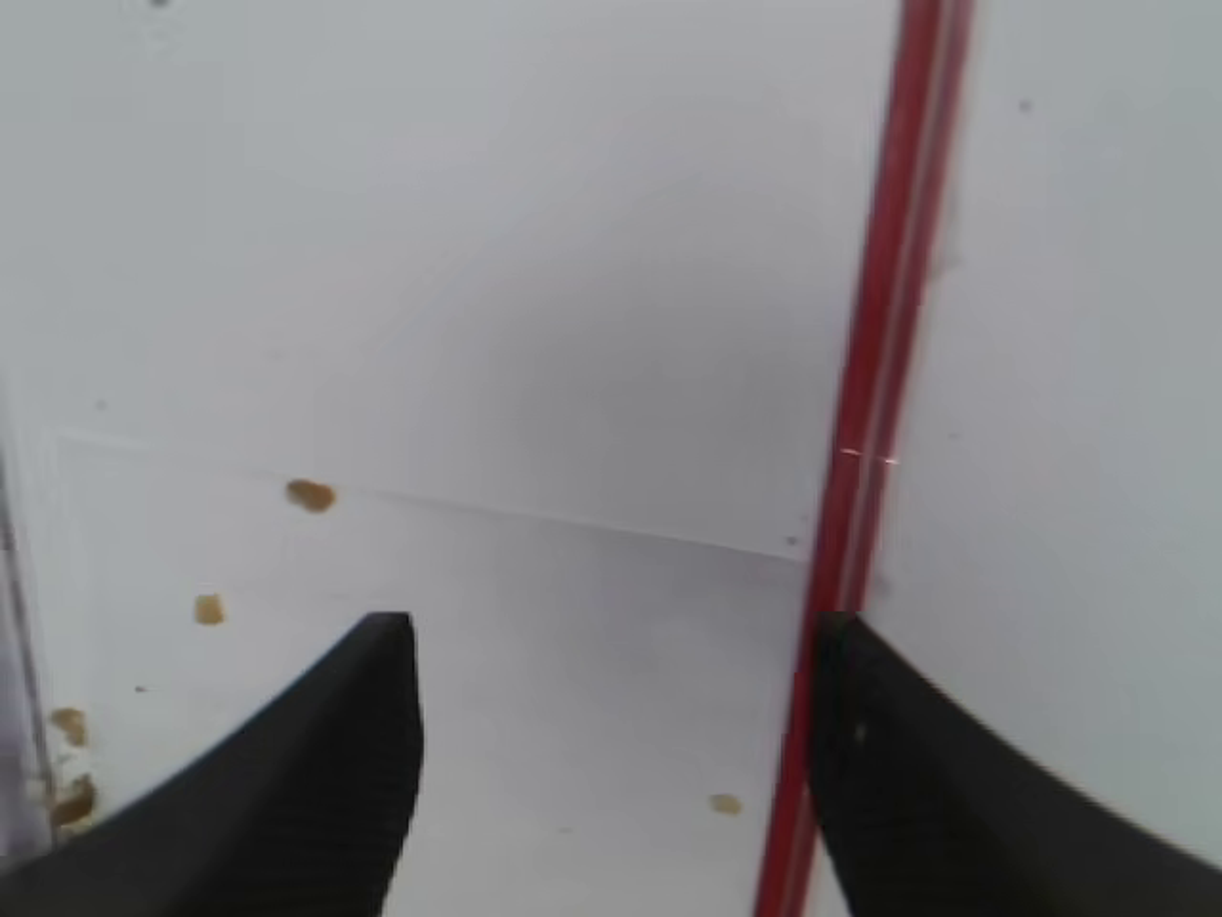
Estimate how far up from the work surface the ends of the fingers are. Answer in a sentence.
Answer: The drop is 5.7 cm.
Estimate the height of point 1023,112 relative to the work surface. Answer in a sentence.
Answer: It's 0.0 cm up.
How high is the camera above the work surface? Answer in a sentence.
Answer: The camera is at 15.7 cm.
